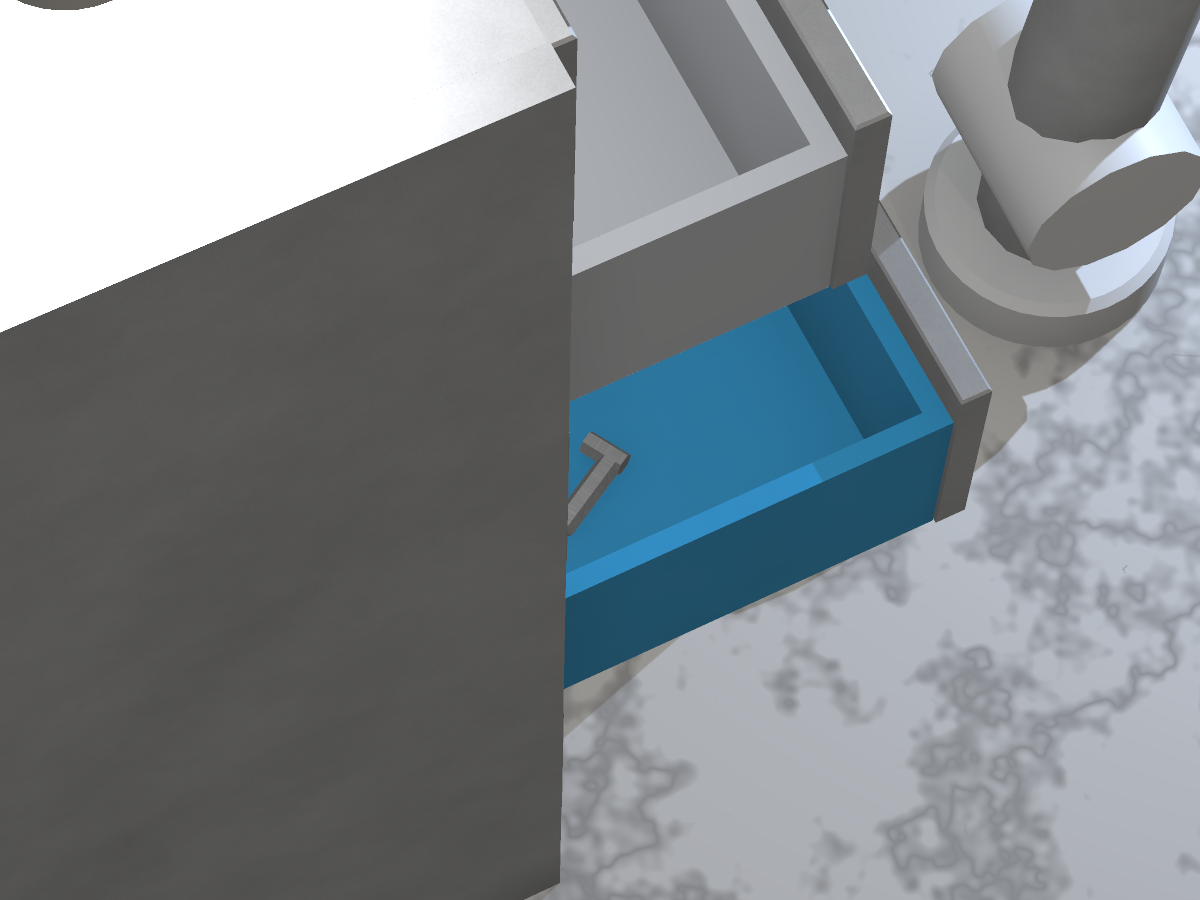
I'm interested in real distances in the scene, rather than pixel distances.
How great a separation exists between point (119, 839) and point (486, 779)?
0.534 feet

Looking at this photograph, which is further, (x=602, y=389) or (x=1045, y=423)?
(x=1045, y=423)

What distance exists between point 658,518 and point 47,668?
14.32 inches

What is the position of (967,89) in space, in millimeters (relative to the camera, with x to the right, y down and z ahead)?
(142, -139, 1604)

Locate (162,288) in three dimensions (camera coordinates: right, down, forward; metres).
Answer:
(-0.107, -0.040, 1.021)

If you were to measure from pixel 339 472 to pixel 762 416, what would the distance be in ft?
1.241

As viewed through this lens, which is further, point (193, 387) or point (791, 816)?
point (791, 816)

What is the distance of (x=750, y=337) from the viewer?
5.027 feet

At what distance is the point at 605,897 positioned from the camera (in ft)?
5.197

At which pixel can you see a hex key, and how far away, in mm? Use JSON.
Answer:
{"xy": [594, 477], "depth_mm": 1499}

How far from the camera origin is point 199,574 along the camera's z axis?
1180 millimetres

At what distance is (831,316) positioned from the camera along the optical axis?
148.8cm

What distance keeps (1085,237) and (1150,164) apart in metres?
0.048

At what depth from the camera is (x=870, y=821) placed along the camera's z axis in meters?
1.598

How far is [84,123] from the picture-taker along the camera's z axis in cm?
102.7

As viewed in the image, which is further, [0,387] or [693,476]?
[693,476]

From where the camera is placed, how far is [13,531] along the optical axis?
109.9 cm

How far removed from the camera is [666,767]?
160.6 centimetres
